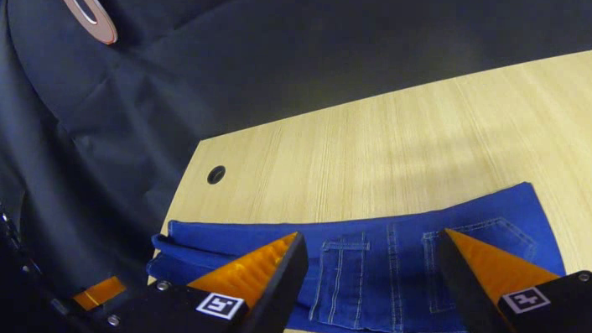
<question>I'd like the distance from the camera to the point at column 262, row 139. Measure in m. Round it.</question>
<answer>I'd say 0.57 m.</answer>
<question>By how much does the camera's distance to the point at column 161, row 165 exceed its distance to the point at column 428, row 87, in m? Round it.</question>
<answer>Roughly 0.29 m.</answer>
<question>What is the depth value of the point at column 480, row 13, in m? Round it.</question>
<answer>About 0.25 m from the camera.</answer>
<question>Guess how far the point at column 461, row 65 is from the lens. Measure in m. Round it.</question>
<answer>About 0.36 m.</answer>
